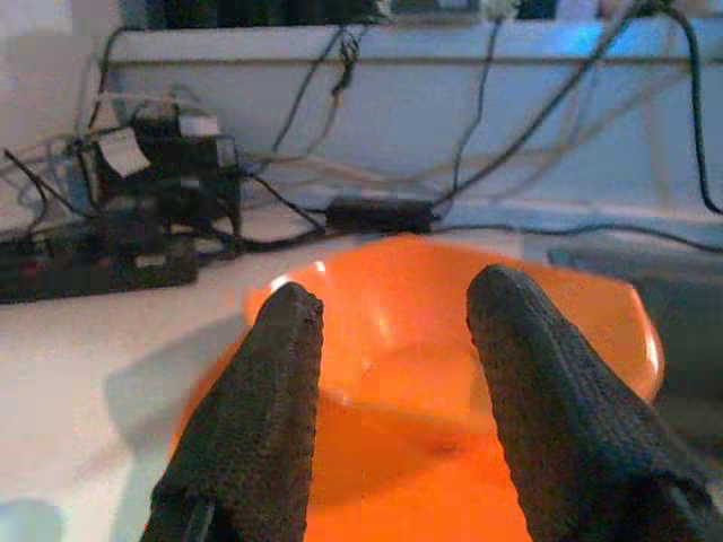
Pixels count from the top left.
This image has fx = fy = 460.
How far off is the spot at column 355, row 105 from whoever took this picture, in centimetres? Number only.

58.0

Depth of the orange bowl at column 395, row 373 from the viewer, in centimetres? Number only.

27.6

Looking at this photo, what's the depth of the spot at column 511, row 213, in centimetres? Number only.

57.6

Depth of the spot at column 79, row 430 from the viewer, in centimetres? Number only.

24.5

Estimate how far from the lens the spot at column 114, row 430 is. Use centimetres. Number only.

24.5

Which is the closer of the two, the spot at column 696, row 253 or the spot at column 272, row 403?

spot at column 272, row 403

